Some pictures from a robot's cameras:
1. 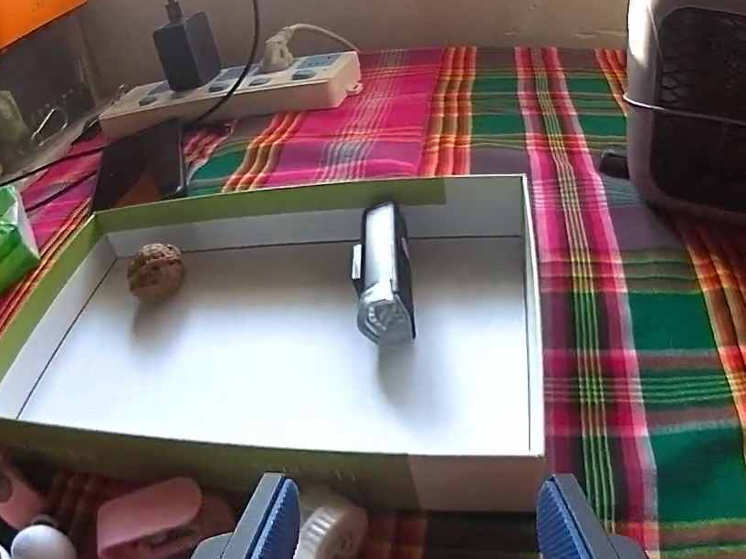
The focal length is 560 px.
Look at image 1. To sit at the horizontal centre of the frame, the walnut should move right.
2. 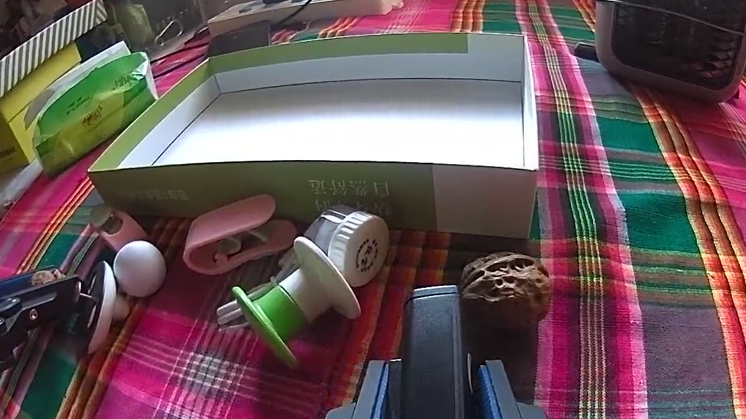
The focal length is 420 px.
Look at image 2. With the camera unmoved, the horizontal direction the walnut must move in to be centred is left.
